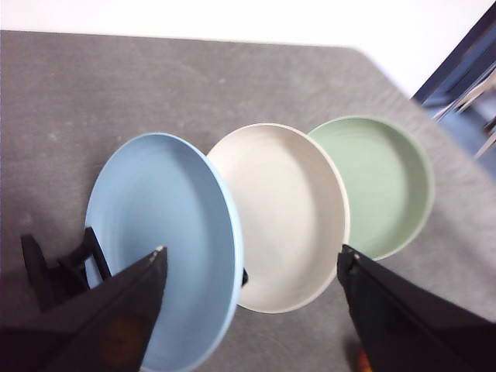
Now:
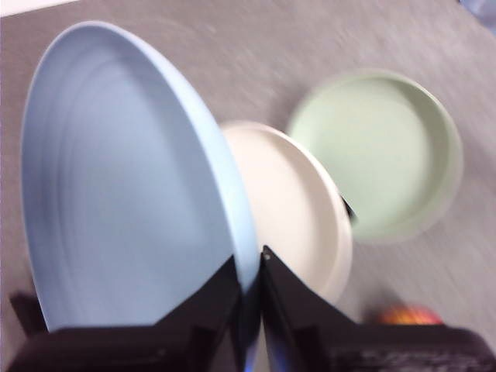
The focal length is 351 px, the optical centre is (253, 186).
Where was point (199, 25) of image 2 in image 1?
[212, 75]
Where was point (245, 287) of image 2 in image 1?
on the gripper
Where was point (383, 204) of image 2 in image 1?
[365, 234]
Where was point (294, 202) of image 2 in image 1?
[298, 200]
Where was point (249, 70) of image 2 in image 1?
[251, 117]
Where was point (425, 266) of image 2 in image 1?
hidden
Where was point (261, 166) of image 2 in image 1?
[272, 167]
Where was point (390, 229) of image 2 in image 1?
[372, 254]
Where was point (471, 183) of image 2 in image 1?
[434, 243]
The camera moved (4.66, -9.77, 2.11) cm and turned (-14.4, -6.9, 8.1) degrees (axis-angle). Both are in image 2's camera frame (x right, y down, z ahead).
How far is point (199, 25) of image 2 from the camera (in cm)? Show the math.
In image 1: (212, 75)
Lens distortion: small
Without the rotation = (212, 75) rotated by (14.4, 6.9, -8.1) degrees = (229, -26)
Shift in y = -26 - 25 = -51 px
Pixels from centre = -26 - 186 = -212 px
Depth = (focal length * move down - pixels from centre * move ahead) / shift = (351 * (-9.77) - (-212) * 2.11) / (-51) = (-3429.27 - (-447.32)) / (-51) = -2981.95 / (-51) = 58.5 cm
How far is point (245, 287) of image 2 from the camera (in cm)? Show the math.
In image 1: it moves with the camera, so can't triangulate
Depth ~ 10.3 cm
